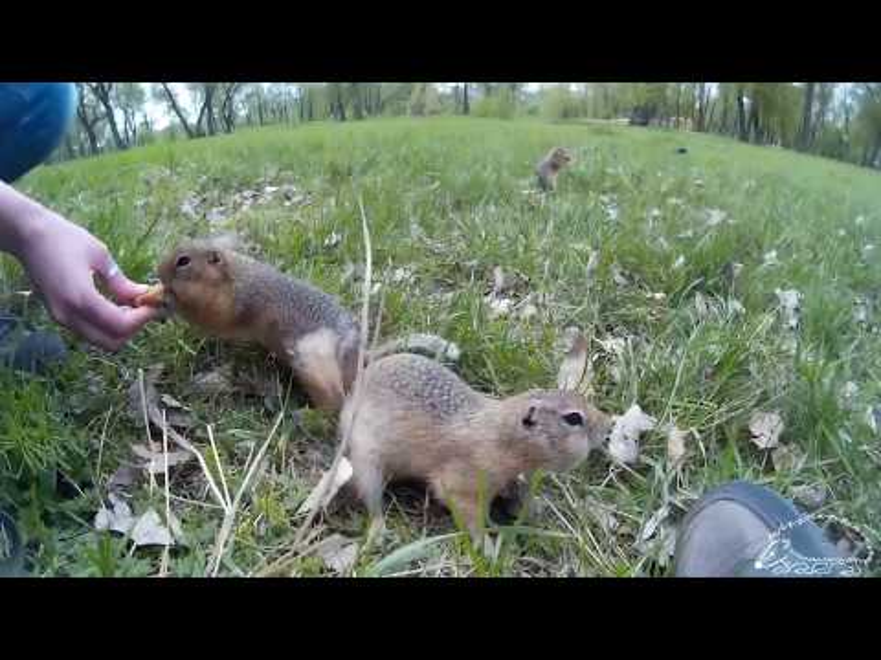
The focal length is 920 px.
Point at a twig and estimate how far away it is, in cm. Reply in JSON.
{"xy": [356, 384], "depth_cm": 67.7}
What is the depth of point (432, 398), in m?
0.685
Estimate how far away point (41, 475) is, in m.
0.622
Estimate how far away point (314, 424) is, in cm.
67.2
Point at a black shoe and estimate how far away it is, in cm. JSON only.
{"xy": [755, 538], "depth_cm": 54.5}
